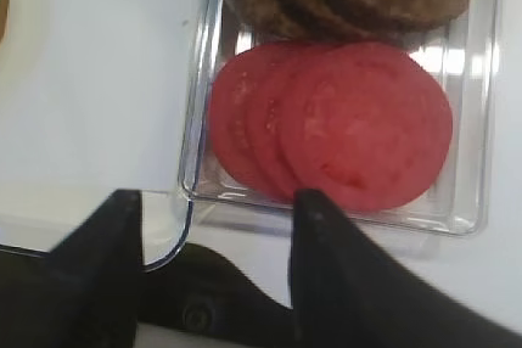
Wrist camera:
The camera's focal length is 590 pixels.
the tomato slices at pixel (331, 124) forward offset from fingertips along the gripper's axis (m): 0.159
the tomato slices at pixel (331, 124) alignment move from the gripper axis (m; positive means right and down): (0.054, 0.035)
